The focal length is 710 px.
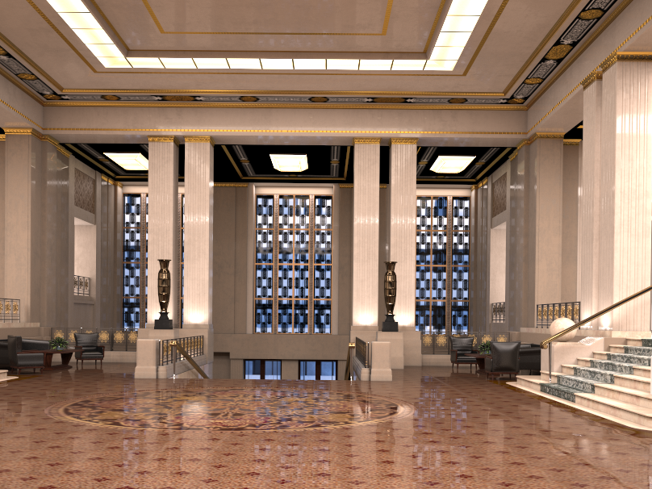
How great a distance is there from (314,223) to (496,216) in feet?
23.0

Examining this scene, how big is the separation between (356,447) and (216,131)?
48.4 ft

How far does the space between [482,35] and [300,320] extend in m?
14.2

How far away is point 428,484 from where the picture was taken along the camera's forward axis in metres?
5.23

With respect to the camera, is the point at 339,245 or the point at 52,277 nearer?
the point at 52,277

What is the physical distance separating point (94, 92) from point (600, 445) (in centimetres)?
1651

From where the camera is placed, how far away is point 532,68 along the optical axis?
684 inches

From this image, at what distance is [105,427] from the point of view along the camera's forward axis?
7930 millimetres

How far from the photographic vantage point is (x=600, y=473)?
5708 millimetres

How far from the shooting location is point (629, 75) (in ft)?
45.7

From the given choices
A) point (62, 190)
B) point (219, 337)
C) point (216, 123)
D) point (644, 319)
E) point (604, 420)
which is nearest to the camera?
point (604, 420)

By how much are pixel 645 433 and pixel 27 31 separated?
1431cm

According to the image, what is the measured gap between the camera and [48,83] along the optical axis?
18.8 meters

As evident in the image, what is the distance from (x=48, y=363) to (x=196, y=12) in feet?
27.7

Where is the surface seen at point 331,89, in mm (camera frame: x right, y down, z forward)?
(135, -4040, 19284)

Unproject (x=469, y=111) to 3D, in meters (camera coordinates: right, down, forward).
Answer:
(3.97, -3.64, 20.28)

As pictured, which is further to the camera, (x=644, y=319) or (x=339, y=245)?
(x=339, y=245)

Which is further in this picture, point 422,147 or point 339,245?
point 339,245

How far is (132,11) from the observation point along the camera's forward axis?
15001 mm

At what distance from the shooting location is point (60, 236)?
2143 cm

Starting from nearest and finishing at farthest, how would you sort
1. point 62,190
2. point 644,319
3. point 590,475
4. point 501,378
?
point 590,475
point 644,319
point 501,378
point 62,190

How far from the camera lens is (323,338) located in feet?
85.7

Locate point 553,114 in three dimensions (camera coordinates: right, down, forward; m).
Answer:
(5.57, -3.16, 17.95)
